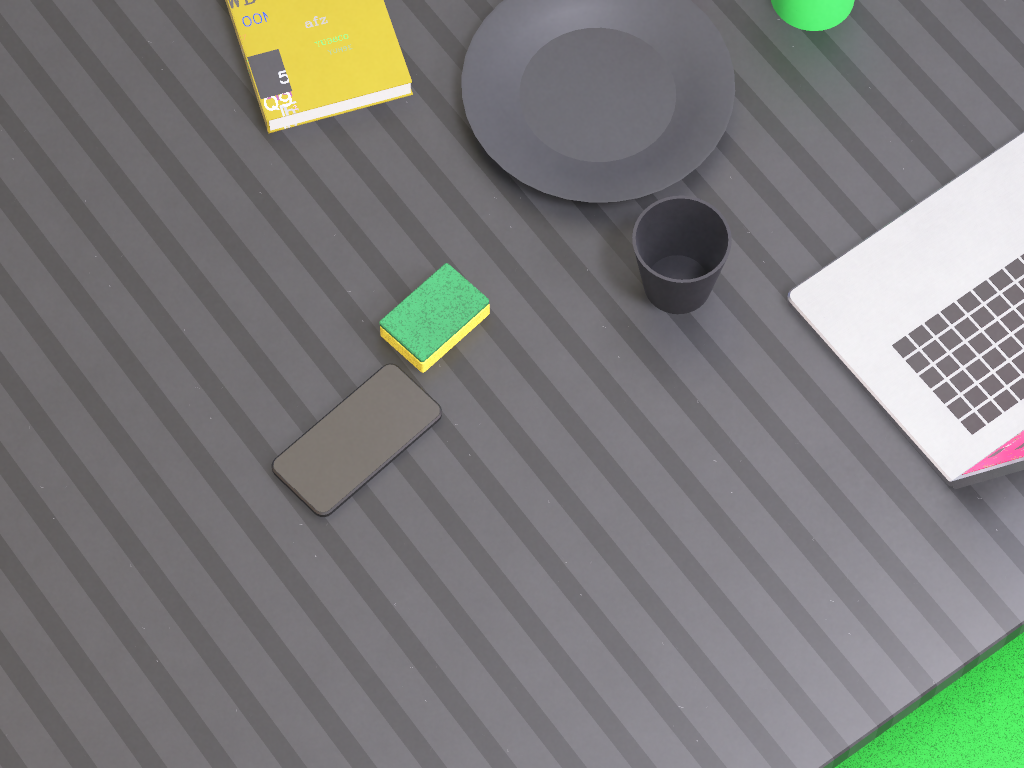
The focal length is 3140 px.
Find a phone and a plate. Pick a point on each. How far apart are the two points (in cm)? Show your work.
Phone: at (356, 440), depth ~ 278.6 cm
Plate: at (598, 94), depth ~ 294.8 cm
Gap in the image plane ~ 38.9 cm
Depth gap = 294.8 - 278.6 = 16.2 cm
Straight-line distance = sqrt(gap in the image plane**2 + depth gap**2) = sqrt(38.9**2 + 16.2**2) = 42.1 cm
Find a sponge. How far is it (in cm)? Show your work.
Pixel: (434, 317)
Opposite edges: (397, 350), (471, 284)
Span in the image = sqrt((471 - 397)**2 + (350 - 284)**2) = 99 px
Real span ~ 9.1 cm
Distance = focal length * real span / span in the image = 3140 * 9.1 / 99 = 288.6 cm
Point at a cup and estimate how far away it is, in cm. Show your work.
Pixel: (680, 251)
Opposite edges: (651, 302), (700, 200)
Span in the image = sqrt((700 - 651)**2 + (302 - 200)**2) = 113 px
Real span ~ 10.2 cm
Distance = focal length * real span / span in the image = 3140 * 10.2 / 113 = 283.4 cm
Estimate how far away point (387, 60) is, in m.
2.94
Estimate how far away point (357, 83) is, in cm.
293.2
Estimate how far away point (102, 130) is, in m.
2.94
